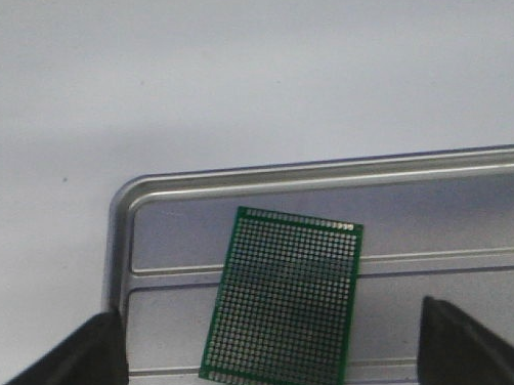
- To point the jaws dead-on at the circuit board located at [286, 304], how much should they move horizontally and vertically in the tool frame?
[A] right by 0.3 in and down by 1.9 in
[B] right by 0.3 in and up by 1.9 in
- [A] right by 0.3 in and down by 1.9 in
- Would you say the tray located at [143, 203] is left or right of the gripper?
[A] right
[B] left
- [B] left
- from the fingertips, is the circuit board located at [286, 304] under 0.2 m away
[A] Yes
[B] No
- [A] Yes
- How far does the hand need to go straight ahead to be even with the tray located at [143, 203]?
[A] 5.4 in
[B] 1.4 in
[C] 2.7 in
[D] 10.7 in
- [A] 5.4 in
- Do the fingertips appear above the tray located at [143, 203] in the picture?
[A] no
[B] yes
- [A] no
